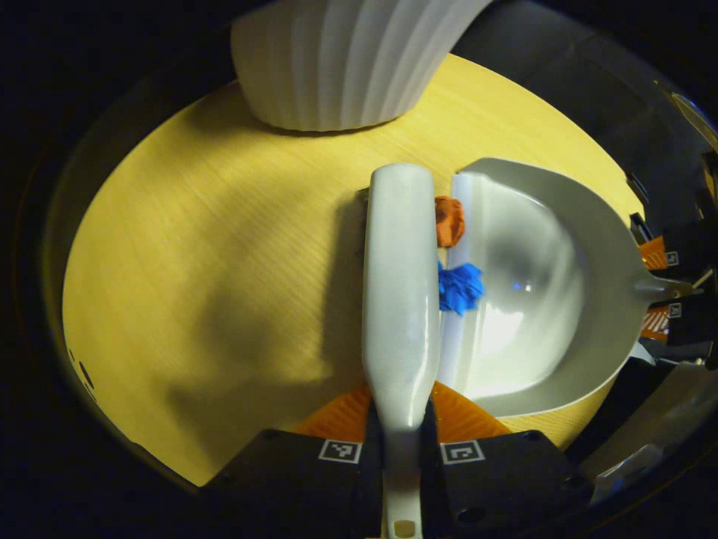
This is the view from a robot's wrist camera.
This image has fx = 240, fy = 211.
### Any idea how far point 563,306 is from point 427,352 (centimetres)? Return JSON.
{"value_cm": 17.1}

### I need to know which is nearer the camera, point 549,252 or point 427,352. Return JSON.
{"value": "point 427,352"}

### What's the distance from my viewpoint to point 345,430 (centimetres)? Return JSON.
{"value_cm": 8.2}

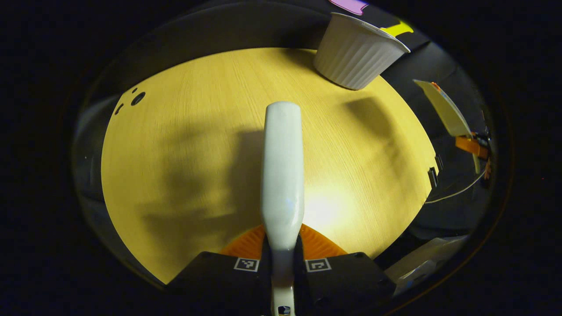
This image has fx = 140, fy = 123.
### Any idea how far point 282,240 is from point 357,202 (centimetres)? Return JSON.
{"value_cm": 18.8}

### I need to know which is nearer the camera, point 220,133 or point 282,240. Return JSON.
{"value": "point 282,240"}

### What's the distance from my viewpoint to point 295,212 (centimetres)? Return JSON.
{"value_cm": 9.3}

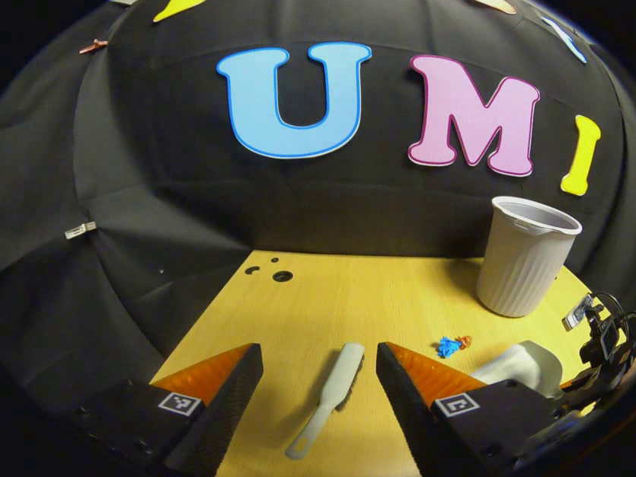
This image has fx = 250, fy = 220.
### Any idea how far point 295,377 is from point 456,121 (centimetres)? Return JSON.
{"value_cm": 60.6}

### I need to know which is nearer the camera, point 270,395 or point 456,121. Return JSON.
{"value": "point 270,395"}

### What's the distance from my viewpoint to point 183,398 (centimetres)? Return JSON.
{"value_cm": 7.0}

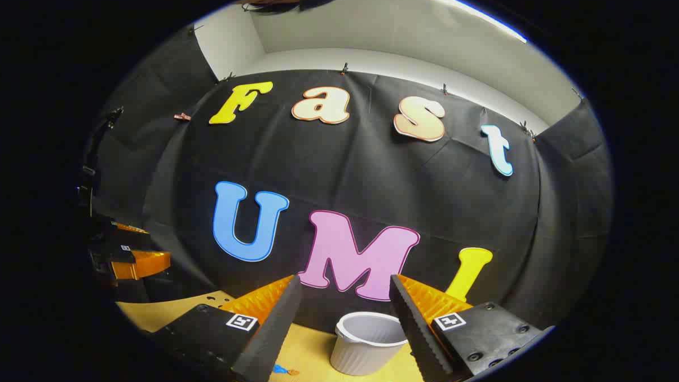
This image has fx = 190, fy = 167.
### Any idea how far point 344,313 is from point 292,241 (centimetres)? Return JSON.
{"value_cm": 36.3}

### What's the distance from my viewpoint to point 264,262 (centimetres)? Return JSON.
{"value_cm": 57.1}

